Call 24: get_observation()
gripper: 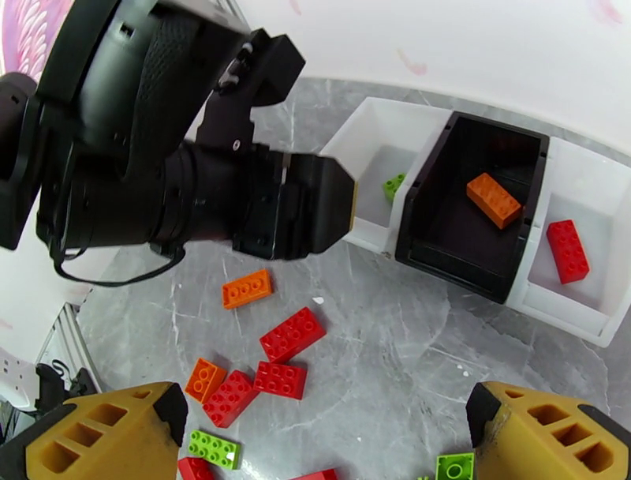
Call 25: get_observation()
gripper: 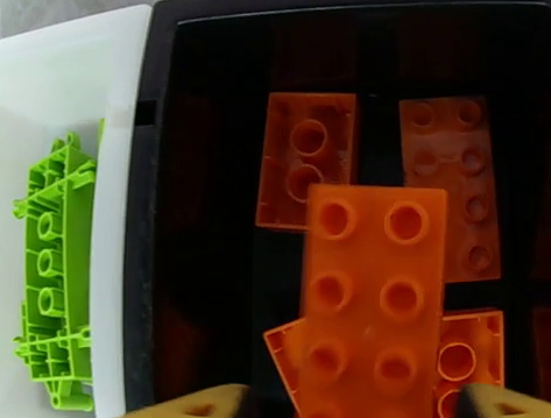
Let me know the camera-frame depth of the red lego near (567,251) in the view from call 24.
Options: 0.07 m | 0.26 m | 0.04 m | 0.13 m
0.26 m
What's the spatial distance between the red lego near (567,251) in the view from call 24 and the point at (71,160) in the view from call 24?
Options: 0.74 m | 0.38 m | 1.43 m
0.38 m
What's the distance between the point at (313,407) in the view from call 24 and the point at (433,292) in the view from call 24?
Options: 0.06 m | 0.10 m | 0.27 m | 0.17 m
0.17 m
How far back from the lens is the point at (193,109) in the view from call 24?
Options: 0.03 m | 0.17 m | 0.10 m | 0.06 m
0.10 m
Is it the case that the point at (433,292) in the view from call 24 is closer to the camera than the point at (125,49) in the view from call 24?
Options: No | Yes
No
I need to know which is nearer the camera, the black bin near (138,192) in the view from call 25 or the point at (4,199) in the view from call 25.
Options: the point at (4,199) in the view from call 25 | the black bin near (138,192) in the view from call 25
the black bin near (138,192) in the view from call 25
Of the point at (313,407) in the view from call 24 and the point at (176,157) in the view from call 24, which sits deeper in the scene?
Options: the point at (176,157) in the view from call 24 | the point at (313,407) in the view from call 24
the point at (313,407) in the view from call 24
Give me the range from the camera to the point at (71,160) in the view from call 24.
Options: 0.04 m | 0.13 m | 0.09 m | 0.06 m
0.09 m
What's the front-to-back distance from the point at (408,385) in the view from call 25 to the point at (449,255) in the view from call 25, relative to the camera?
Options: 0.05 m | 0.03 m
0.05 m
